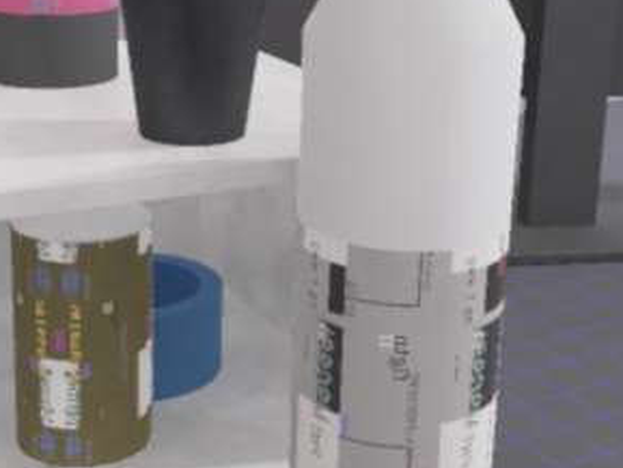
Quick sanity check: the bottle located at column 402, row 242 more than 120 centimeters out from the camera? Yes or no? No
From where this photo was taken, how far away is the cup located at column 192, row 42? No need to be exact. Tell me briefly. That's 55 centimeters.
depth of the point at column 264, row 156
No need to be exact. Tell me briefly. The depth is 56 centimeters.
